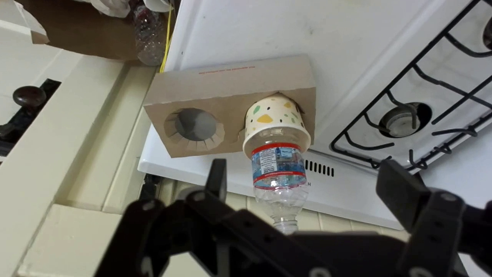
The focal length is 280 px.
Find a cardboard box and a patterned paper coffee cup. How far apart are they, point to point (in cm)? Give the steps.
Cardboard box: pixel (219, 89), depth ≈ 35.4 cm
Patterned paper coffee cup: pixel (274, 112), depth ≈ 33.3 cm
Offset in the image plane ≈ 7.3 cm
Depth offset = 35.4 - 33.3 = 2.1 cm
Distance = √(offset in the image plane² + depth offset²) = √(7.3² + 2.1²) = 7.6 cm
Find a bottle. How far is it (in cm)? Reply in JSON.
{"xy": [147, 20], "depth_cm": 57.4}
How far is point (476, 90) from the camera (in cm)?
46.8
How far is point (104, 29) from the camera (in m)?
0.58
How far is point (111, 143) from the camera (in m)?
0.53
